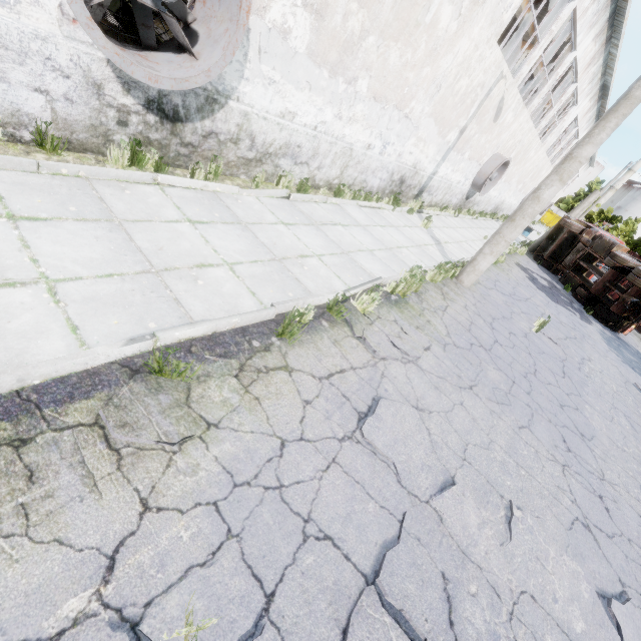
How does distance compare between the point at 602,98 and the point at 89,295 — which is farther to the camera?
the point at 602,98

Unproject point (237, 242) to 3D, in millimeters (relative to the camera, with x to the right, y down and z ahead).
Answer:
(-1296, -1218, 5027)

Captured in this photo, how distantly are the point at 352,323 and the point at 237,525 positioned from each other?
3.05m

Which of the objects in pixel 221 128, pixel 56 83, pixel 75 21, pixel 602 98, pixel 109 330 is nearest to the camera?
pixel 109 330

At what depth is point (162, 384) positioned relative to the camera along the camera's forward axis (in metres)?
2.76

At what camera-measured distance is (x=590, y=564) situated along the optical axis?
11.9 feet

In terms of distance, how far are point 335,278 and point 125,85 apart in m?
4.14

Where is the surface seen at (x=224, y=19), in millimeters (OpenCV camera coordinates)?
(-1318, -4149, 4418)

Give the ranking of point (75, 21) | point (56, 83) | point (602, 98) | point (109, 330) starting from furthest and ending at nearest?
1. point (602, 98)
2. point (56, 83)
3. point (75, 21)
4. point (109, 330)

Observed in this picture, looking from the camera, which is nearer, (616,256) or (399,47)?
(399,47)

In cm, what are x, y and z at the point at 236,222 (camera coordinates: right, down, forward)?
(-143, -167, 548)

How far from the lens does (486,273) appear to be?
37.1ft

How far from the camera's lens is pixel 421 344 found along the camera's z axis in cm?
536

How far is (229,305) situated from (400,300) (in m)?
3.61

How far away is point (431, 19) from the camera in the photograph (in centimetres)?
740

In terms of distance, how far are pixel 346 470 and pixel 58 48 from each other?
5855mm

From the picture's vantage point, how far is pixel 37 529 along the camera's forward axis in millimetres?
1818

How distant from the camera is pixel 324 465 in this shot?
296 cm

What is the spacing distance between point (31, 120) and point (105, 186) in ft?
3.60

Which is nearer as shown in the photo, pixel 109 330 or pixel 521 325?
pixel 109 330

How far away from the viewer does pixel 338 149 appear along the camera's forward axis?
8430mm

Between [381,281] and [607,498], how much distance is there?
15.9 ft

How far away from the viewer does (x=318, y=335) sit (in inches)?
170
